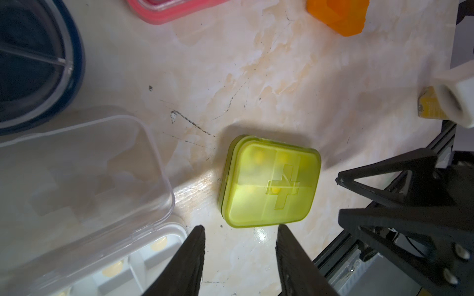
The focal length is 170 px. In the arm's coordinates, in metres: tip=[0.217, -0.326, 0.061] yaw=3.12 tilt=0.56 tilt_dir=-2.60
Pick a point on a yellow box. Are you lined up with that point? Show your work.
Yellow box: at (270, 177)
Going straight down, the gripper lands at: (210, 198)
Gap right in the image ~ 0.046 m
Gap up in the image ~ 0.016 m
Image right, in the arm's axes = (cos(yaw), sin(yaw)) = (cos(3.12), sin(3.12)) = (-1.000, 0.022)
Image up, in the arm's axes = (-sin(yaw), cos(yaw)) = (-0.022, -1.000)
Move = gap right * image right + gap up * image up = 0.046 * (-1.000, 0.022) + 0.016 * (-0.022, -1.000) = (-0.046, -0.015) m
New position = tip + move = (0.217, -0.326) + (-0.046, -0.015) = (0.171, -0.341) m
Length of the move = sqrt((-0.046)**2 + (-0.015)**2) = 0.048 m
Lined up (within 0.02 m)? 0.048 >= 0.02, so no
